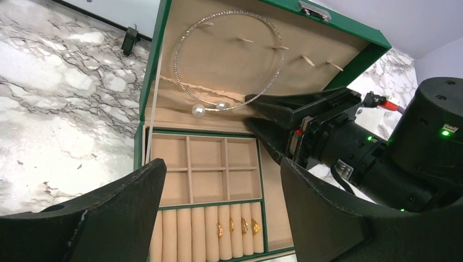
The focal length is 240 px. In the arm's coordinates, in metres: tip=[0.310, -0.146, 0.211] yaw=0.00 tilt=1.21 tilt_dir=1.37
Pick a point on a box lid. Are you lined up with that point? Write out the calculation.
Box lid: at (227, 66)
Going straight down, the gripper lands at: (158, 185)
Error right in the image ≈ 0.029 m
Error up in the image ≈ 0.105 m
Image right, in the arm's axes = (cos(yaw), sin(yaw)) = (cos(0.00), sin(0.00)) = (1.000, 0.000)
Image up, in the arm's axes = (-sin(yaw), cos(yaw)) = (0.000, 1.000)
Move = error right × image right + error up × image up = 0.029 × (1.000, 0.000) + 0.105 × (0.000, 1.000) = (0.029, 0.105) m
New position = tip + move = (0.310, -0.146) + (0.029, 0.105) = (0.339, -0.041) m
Length of the move = √(0.029² + 0.105²) = 0.109 m
Lined up (within 0.02 m)? 0.109 ≥ 0.02, so no
